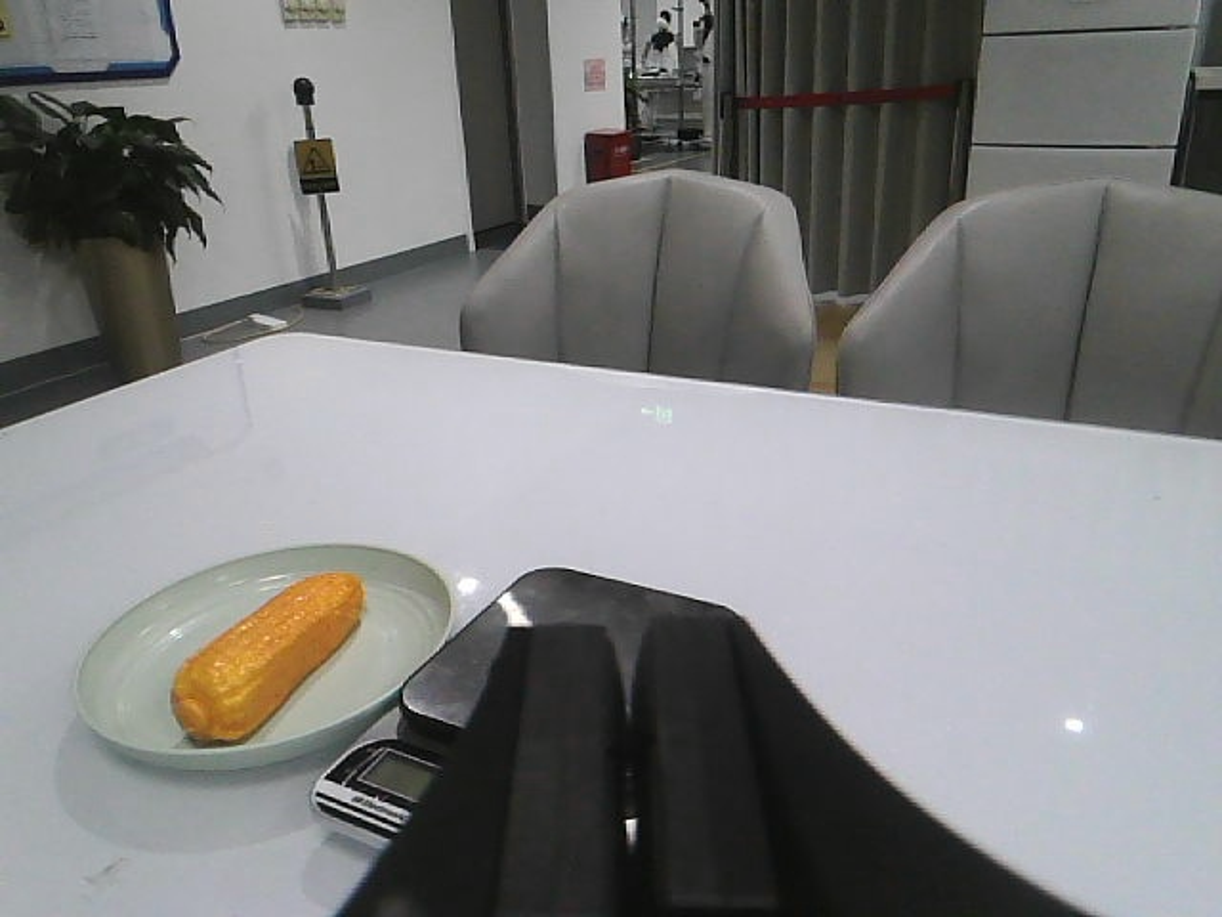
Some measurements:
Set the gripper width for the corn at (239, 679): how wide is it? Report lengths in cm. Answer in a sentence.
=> The true width of the corn at (239, 679) is 4 cm.
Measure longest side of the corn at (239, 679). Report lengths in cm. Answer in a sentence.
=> Based on the photo, the length of the corn at (239, 679) is estimated at 13 cm.
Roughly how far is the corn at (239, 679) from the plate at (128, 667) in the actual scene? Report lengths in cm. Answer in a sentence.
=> Measured point to point, the corn at (239, 679) and the plate at (128, 667) are 10 cm apart.
